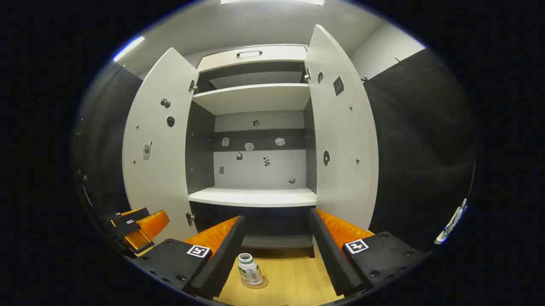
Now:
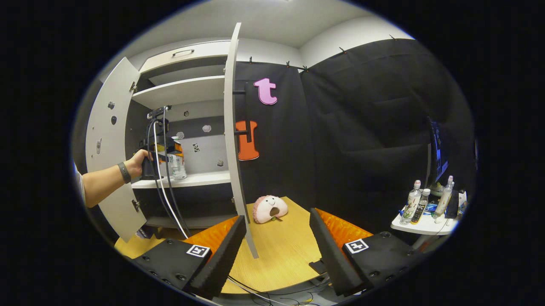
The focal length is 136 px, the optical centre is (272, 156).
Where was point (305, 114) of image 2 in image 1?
hidden
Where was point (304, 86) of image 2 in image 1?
[369, 98]
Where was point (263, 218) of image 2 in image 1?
hidden
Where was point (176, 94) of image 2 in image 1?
[245, 101]
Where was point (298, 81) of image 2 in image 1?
hidden
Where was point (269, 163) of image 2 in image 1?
hidden
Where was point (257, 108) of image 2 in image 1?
hidden
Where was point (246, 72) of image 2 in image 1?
hidden
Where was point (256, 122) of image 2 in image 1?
hidden
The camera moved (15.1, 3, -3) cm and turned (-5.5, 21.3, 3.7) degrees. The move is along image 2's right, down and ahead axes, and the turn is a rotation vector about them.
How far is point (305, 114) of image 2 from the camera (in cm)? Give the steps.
Match in image 1: hidden, so can't triangulate
Depth ≈ 111.4 cm
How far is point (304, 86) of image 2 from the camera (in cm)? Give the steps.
Match in image 1: (369, 98)
Lens distortion: too large to triangulate
Depth ≈ 114.0 cm
